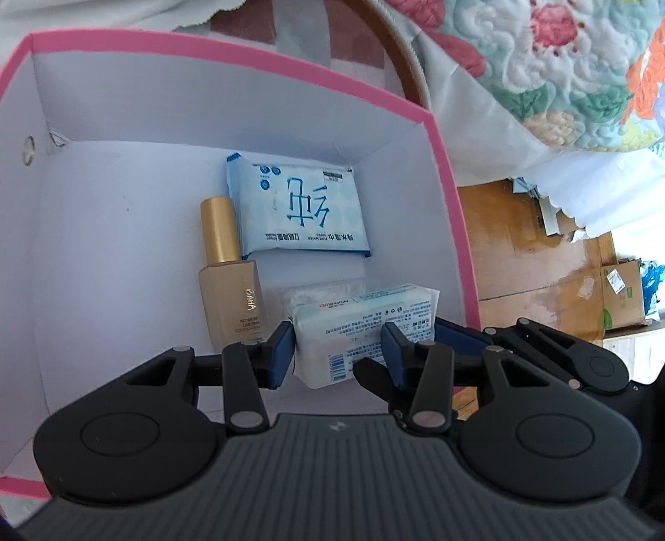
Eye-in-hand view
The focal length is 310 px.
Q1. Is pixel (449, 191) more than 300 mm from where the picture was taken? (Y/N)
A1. N

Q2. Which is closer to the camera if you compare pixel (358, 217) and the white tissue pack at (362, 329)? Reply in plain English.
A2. Of pixel (358, 217) and the white tissue pack at (362, 329), the lower depth value goes to the white tissue pack at (362, 329).

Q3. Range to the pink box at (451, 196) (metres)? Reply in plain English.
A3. The camera is separated from the pink box at (451, 196) by 0.21 m.

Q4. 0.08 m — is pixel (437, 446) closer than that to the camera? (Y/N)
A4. Y

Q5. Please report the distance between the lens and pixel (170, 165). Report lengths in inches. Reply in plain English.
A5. Along the camera's viewing axis, pixel (170, 165) is 8 in out.

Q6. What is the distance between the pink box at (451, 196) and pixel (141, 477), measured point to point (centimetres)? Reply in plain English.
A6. Between the pink box at (451, 196) and pixel (141, 477), the distance is 23 cm.

